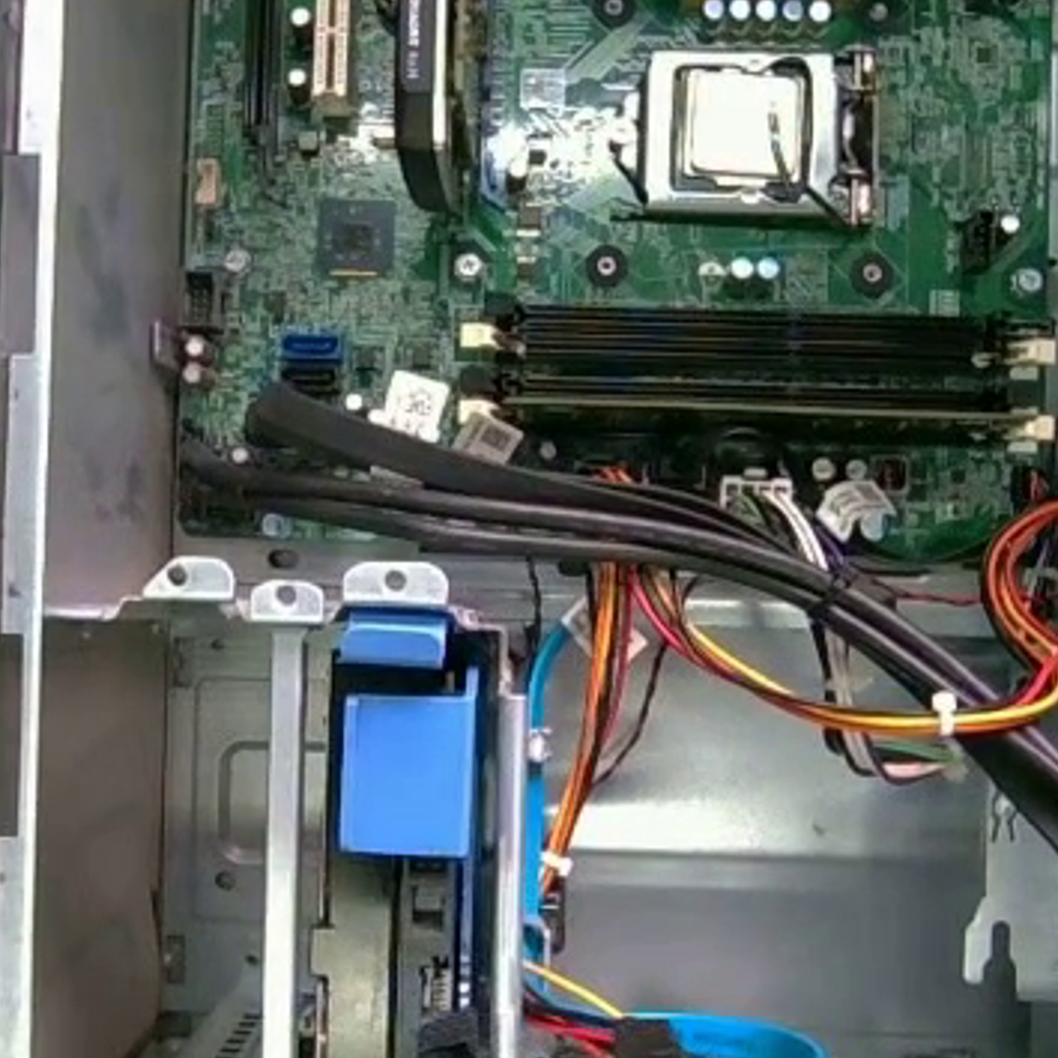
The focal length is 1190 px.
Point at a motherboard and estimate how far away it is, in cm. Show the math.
Position in the image: (635, 168)
Edges: (190, 209), (1048, 215)
Span in pixels = sqrt((1048 - 190)^2 + (215 - 209)^2) = 858 px
Real span: about 24.4 cm
Depth = focal length * real span / span in pixels = 1190 * 24.4 / 858 = 33.8 cm
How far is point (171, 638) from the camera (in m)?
0.350
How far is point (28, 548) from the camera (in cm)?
18.6
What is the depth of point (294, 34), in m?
0.331
